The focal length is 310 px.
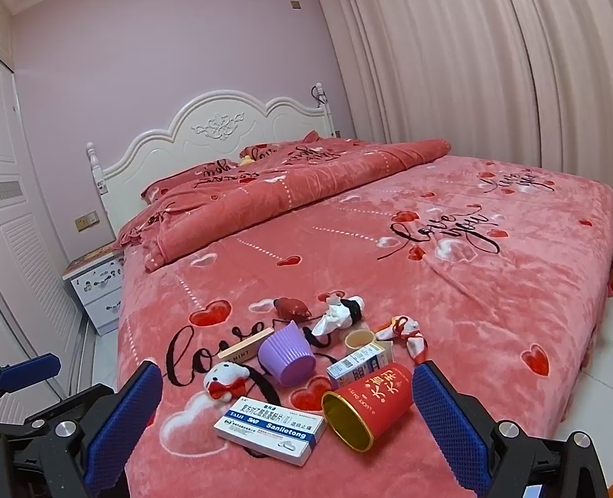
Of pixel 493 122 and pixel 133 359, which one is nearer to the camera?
pixel 133 359

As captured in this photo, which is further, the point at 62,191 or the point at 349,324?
the point at 62,191

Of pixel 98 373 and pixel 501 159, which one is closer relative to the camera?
pixel 98 373

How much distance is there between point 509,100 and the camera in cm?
133.9

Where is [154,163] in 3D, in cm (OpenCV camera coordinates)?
(-102.6, -61.1, 186.5)

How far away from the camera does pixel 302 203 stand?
3.775 ft

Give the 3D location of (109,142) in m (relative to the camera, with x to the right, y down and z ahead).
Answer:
(-1.292, -0.757, 1.660)

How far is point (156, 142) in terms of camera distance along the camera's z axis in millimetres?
1835

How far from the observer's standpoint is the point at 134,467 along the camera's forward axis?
248mm

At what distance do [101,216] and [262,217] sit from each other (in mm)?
1417

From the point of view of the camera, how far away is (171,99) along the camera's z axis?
71.32 inches

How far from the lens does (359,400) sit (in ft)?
0.803

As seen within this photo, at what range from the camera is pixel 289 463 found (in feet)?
0.814

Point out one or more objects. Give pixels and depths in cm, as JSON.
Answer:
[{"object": "tipped red canister", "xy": [367, 406], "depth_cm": 23.9}, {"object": "purple ribbed cup", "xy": [287, 357], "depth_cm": 34.6}, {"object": "white-and-blue medicine box", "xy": [270, 430], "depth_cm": 27.3}]

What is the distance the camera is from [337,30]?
83.50 inches

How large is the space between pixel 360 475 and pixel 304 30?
2864 mm

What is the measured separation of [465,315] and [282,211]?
81.2cm

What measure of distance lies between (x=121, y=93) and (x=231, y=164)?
975 mm
